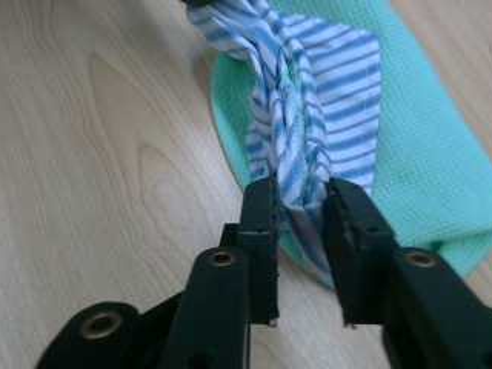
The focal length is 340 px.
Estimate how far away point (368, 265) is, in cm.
7.4
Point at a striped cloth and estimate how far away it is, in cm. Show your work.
Position in the image: (311, 57)
Edges: (248, 147), (379, 95)
Apparent span = sqrt((379 - 248)**2 + (147 - 95)**2) = 141 px
Physical span ~ 6.9 cm
Depth = focal length * physical span / apparent span = 340 * 6.9 / 141 = 16.6 cm
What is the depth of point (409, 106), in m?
0.168
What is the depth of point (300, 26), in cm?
16.7
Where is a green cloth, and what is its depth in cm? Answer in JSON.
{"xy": [446, 203], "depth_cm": 15.5}
